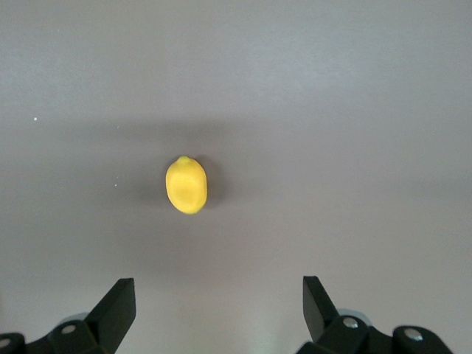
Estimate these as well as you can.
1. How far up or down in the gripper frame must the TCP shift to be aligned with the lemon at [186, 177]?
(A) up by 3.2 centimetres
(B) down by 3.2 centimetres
(A)
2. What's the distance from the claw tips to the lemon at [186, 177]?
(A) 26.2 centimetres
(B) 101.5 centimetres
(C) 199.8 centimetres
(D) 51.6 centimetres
(A)
